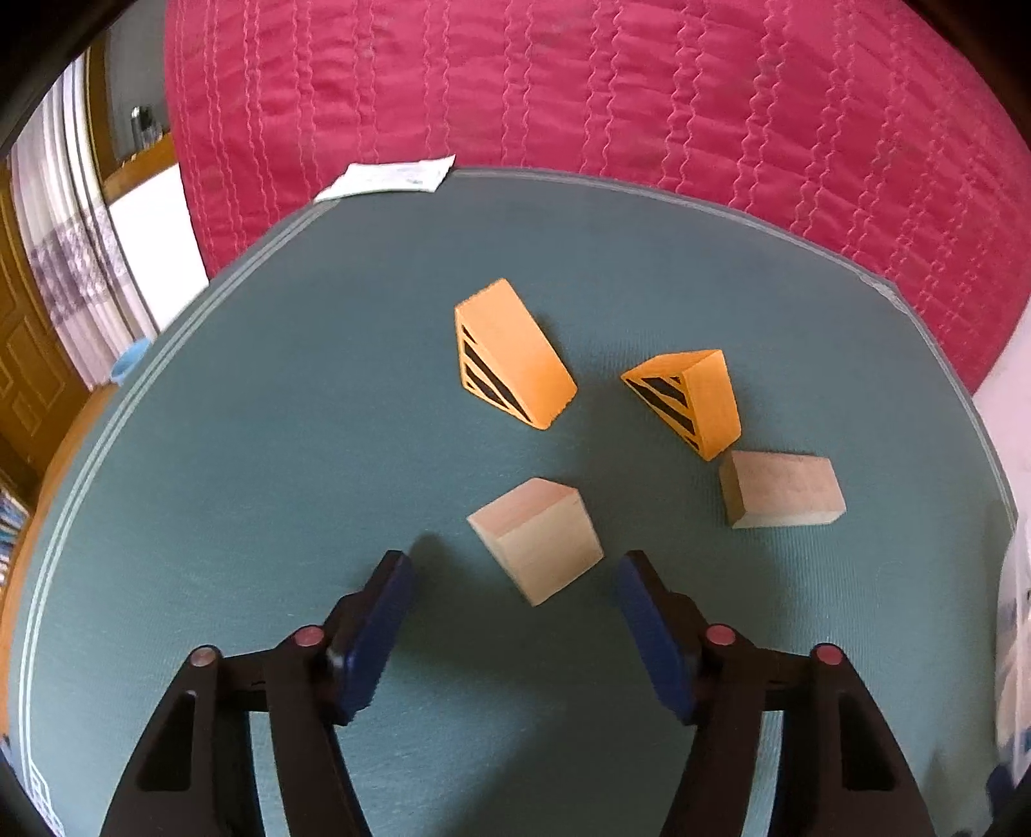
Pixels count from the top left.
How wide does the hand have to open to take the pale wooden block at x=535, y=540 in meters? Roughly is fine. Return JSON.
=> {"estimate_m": 0.03}
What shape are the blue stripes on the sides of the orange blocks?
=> The stripes on the orange blocks are black, not blue, and they are slanted bands.
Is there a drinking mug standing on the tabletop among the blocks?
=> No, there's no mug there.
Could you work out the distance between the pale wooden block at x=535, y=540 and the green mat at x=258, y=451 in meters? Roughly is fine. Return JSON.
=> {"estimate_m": 0.13}
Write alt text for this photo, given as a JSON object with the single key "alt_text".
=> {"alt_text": "A two-fingered gripper reaches over a dark green-grey surface holding a few small blocks, with quilted pinkish-red fabric behind."}
